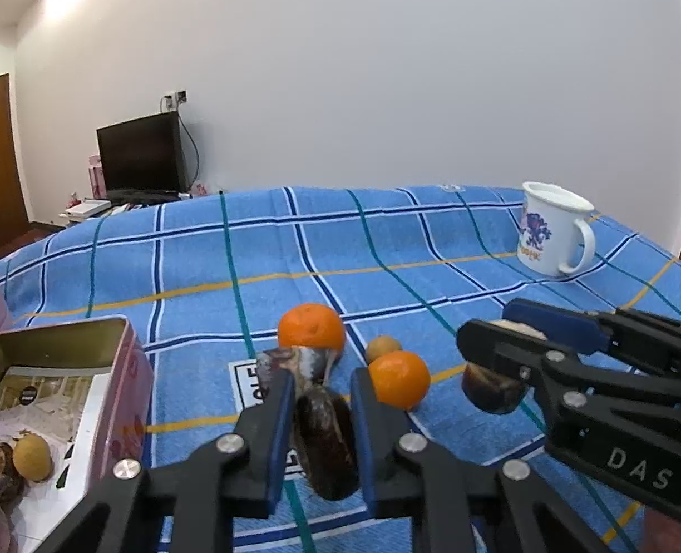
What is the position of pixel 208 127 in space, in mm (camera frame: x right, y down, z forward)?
(-663, -776, 1535)

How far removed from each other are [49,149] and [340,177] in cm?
289.2

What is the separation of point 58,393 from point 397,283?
31.4 cm

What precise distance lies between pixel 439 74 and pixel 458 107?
0.148 m

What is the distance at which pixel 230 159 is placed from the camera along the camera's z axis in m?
1.579

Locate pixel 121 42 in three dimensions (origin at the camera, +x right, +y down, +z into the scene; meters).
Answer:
(-1.366, -1.533, 1.446)

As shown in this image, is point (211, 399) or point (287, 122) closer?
point (211, 399)

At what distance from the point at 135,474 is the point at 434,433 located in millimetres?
164

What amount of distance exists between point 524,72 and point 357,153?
0.778m

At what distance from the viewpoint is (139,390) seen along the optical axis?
0.566 ft

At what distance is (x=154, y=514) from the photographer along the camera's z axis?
0.058 m

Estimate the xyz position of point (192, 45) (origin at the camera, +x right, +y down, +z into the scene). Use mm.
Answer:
(-743, -1216, 1349)

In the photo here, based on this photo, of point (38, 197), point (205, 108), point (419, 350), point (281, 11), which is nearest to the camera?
point (419, 350)

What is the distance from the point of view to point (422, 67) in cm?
110.9

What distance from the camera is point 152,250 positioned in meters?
0.320

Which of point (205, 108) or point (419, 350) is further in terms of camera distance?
point (205, 108)

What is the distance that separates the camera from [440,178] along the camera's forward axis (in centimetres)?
128.2

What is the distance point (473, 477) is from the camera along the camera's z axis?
6.8 centimetres

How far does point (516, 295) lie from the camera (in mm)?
314

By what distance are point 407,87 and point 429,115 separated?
14.1 cm

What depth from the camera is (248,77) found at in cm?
135.4

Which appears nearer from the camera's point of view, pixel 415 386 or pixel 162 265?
pixel 415 386

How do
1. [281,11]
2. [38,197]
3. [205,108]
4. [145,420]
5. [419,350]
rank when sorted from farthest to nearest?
[38,197] > [205,108] > [281,11] > [419,350] > [145,420]
